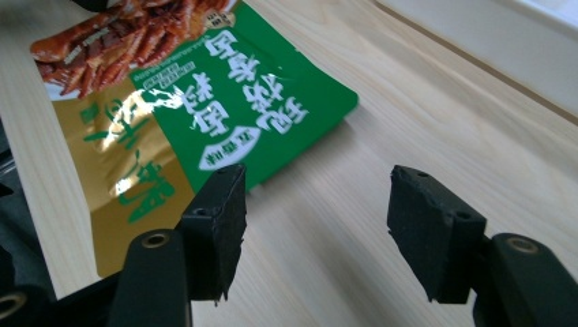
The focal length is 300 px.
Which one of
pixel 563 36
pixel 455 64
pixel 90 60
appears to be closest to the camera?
pixel 563 36

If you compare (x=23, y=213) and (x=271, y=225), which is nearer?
(x=271, y=225)

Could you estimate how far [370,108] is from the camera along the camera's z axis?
183 millimetres

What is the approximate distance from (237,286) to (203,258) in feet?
0.295

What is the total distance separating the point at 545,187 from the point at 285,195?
13.3 cm

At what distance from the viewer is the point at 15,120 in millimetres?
227

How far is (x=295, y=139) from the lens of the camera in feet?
0.552

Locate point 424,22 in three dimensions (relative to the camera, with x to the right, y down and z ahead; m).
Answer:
(0.089, -0.092, 0.192)

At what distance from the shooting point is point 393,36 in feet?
0.672

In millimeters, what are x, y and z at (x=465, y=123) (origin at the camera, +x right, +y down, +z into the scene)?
(102, -23, 170)

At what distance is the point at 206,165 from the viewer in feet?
0.560

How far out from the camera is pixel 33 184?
198 millimetres

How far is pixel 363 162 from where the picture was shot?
169 mm

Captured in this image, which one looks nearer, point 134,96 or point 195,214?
point 195,214

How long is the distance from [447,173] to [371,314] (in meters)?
0.083

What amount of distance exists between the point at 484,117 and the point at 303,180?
0.110m

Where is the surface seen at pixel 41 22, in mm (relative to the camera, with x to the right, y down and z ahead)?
(-233, -133, 278)

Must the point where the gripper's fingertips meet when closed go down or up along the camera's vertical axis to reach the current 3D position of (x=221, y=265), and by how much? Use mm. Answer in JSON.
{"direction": "down", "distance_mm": 18}

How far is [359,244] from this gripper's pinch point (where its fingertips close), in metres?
0.058

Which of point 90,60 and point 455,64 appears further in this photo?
point 90,60

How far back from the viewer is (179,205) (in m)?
0.168

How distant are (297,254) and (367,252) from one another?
0.035 metres

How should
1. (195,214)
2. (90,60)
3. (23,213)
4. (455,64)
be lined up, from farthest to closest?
(23,213) > (90,60) > (455,64) > (195,214)

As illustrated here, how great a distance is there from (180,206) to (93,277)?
0.204ft

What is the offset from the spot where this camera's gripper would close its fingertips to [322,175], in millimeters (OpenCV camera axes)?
(10, 0, 57)

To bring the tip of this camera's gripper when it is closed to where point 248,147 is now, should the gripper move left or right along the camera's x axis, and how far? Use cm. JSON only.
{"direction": "left", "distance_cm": 3.2}

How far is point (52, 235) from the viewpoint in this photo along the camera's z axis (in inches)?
7.07
